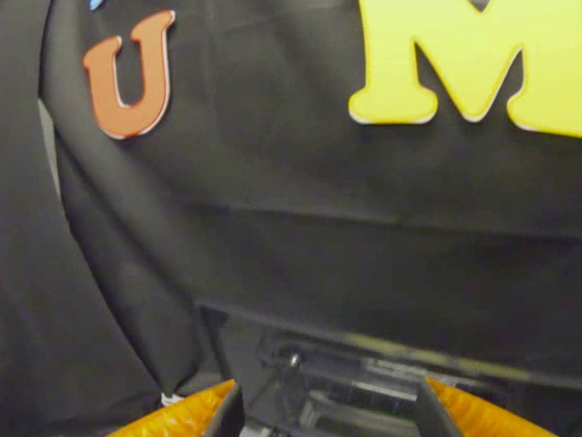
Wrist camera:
Estimate how far from the lens the spot at (573, 358) is. Report lengths in centimeters. Digits only. -> 40.2
Distance from camera to the spot at (397, 162): does it exceed 30 cm? -> yes
Not the pixel distance, the real one: how far is the spot at (263, 203) from the spot at (401, 211) in centimeters? Digits only. -> 24.7
Which of these is closer to the viewer: the spot at (374, 320) or the spot at (401, 211)? -> spot at (401, 211)
Where along the depth axis is the spot at (390, 337), counting from the camera in centimeters? Digits only. -> 58.1
Give me the depth of the spot at (262, 69). Report lengths in centimeters. Digits only. -> 49.7
How far is the spot at (263, 203) from me, looking through this camera in centimeters? Digits only. -> 60.5
Any idea how far the spot at (390, 337) is from the spot at (262, 69) in centimeters? Digits only. -> 59.7
